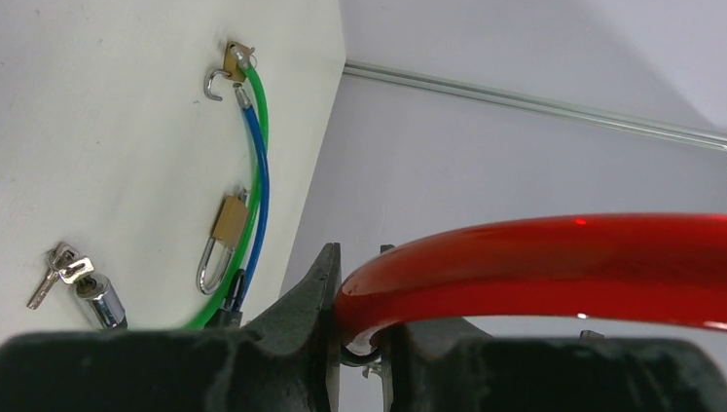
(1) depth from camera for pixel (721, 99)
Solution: Maybe 0.835m.
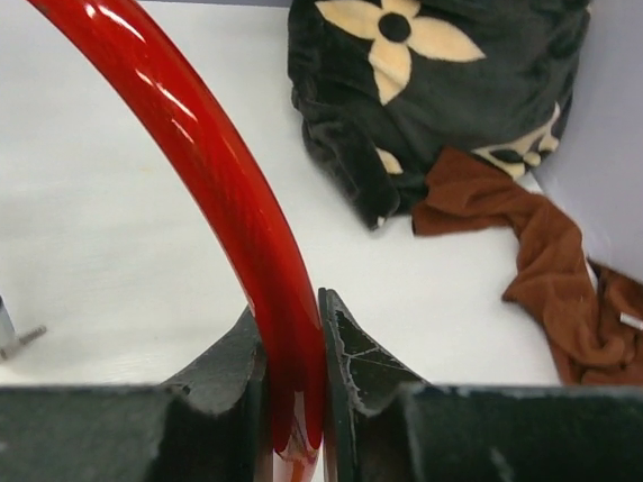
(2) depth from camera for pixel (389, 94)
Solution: Maybe 0.519m.
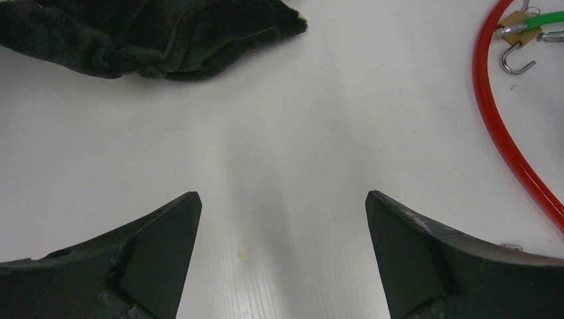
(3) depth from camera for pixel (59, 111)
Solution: Maybe 0.302m.
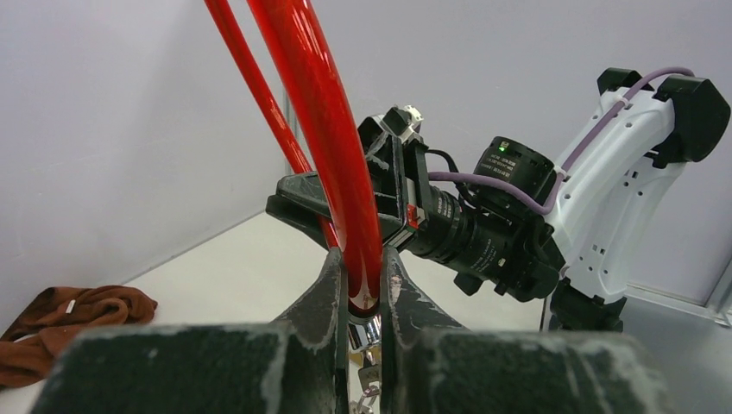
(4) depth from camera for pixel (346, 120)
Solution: Maybe 0.091m.
